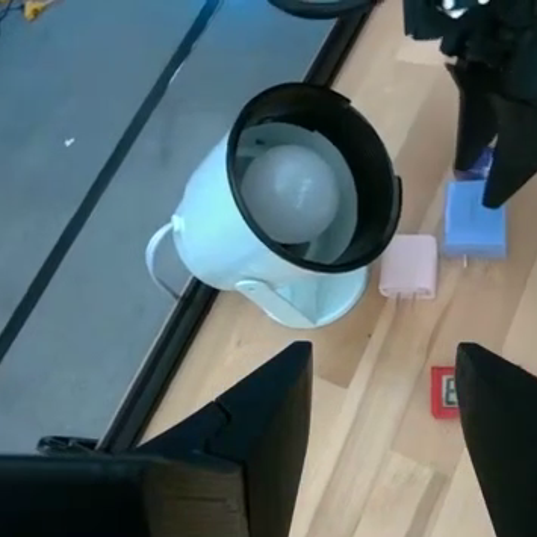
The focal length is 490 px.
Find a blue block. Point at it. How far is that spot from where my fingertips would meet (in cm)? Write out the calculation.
Where the fingertips would meet: pixel (382, 362), depth ≈ 11.0 cm
Blue block: pixel (475, 224), depth ≈ 36.8 cm
Ahead = object depth − fingertip depth = 36.8 − 11.0 = 25.8 cm
Right of the fingertips ≈ 9.4 cm
Down from the fingertips ≈ -5.9 cm
Distance = √(ahead² + right² + down²) = √(25.8² + 9.4² + (-5.9)²) = 28.1 cm
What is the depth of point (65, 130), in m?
1.916
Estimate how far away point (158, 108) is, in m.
1.826
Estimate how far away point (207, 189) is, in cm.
26.9
